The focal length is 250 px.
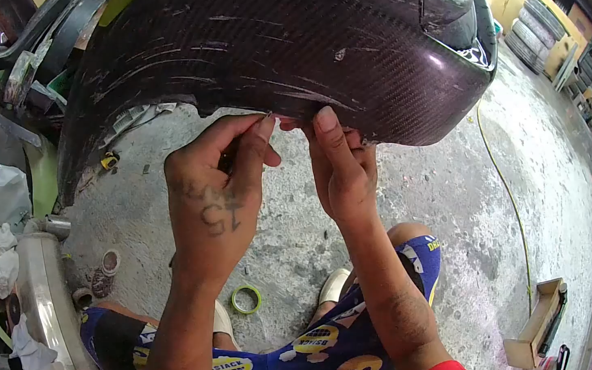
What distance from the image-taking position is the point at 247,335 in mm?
683

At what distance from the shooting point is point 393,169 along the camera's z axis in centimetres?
97.5

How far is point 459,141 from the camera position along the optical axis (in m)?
1.095

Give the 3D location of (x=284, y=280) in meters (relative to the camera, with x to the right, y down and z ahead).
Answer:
(-0.035, 0.307, 0.769)

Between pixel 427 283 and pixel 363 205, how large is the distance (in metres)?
0.219

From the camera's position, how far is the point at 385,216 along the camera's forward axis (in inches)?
35.00

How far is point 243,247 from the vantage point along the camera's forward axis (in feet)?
0.557

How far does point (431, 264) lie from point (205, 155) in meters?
0.354

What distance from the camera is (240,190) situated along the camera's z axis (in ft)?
0.544

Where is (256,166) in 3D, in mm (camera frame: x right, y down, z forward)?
(-28, -14, 179)

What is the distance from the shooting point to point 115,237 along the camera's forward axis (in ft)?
2.631

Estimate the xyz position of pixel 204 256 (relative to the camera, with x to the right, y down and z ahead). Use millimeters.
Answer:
(-61, 48, 156)

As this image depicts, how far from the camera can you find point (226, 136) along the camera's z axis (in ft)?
0.558

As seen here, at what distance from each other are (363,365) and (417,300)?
165 millimetres

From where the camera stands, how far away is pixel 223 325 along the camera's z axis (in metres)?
0.646

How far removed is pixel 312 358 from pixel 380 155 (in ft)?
2.757
